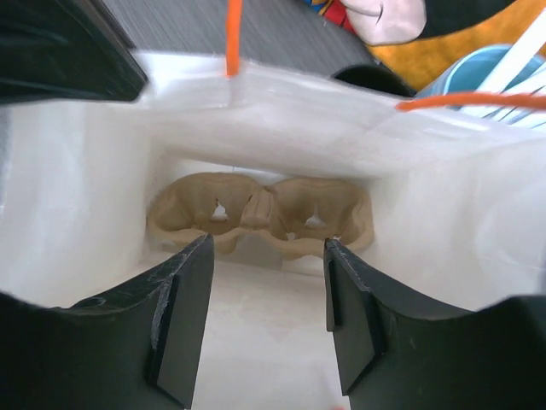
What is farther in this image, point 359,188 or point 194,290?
point 359,188

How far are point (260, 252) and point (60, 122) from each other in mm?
261

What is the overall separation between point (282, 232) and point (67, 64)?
0.259 meters

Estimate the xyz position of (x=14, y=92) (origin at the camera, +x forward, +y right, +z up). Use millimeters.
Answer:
(106, -83, 36)

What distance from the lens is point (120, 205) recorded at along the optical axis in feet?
0.774

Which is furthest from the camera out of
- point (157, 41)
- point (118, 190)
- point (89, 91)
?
point (157, 41)

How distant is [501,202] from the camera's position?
0.522 feet

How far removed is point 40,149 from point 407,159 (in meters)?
0.205

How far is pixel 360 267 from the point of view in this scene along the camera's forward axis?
0.104 m

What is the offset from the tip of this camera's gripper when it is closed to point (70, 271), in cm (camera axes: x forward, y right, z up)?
(2.3, -10.3, -1.7)

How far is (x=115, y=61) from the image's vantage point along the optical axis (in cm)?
11.4

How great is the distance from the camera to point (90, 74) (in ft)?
0.377

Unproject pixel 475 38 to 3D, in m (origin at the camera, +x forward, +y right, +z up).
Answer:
(0.304, 0.185, 0.153)

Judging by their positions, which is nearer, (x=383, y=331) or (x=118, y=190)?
(x=383, y=331)

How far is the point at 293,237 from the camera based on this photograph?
35.7 cm

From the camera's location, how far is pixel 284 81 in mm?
139

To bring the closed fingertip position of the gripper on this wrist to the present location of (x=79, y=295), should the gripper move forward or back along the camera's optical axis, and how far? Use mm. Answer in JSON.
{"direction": "forward", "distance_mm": 38}

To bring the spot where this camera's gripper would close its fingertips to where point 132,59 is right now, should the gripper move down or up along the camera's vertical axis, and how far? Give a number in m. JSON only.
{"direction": "up", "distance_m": 0.071}

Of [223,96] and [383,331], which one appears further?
[223,96]

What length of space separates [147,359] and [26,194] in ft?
0.326

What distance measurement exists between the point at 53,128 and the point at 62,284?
0.077m

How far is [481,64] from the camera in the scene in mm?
279

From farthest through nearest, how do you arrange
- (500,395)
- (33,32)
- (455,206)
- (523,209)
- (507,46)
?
1. (507,46)
2. (455,206)
3. (523,209)
4. (33,32)
5. (500,395)

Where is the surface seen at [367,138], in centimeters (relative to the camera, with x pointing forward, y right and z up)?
(19.8, 5.5, 3.9)

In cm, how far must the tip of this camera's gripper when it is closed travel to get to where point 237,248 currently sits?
23.0

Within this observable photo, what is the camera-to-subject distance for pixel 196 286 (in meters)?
0.114

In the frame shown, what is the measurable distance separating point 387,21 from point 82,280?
1.200 ft
